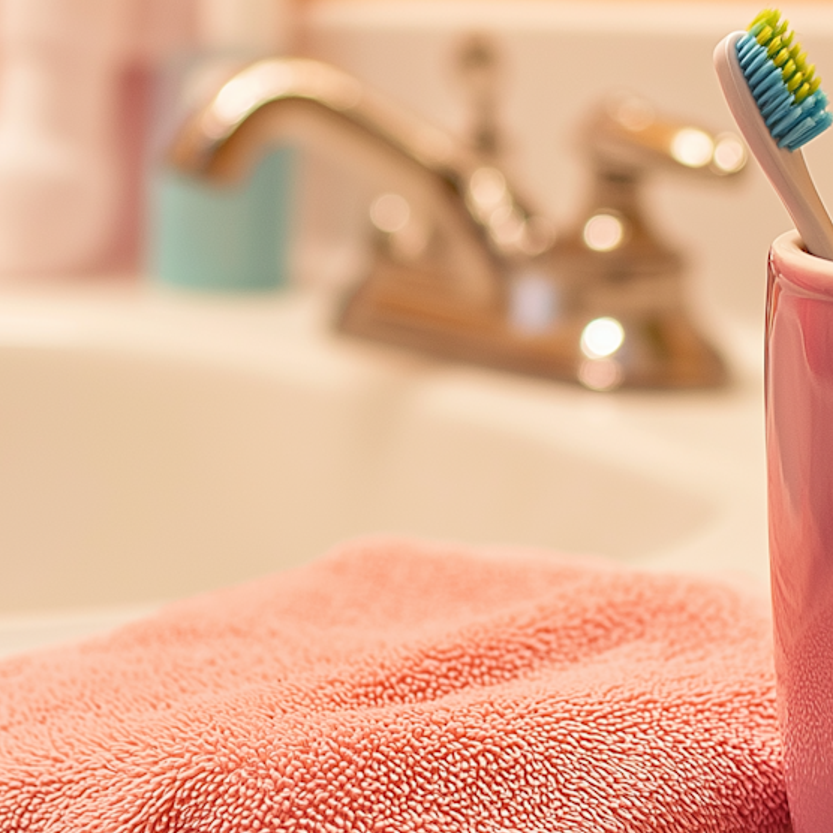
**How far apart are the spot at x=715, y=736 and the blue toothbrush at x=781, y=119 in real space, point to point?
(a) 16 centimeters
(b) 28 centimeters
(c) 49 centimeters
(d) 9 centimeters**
(d) 9 centimeters

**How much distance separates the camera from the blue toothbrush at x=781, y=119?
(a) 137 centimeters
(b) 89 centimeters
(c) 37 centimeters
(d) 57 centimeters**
(c) 37 centimeters

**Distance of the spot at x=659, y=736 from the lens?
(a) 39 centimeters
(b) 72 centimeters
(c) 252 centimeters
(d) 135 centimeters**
(a) 39 centimeters

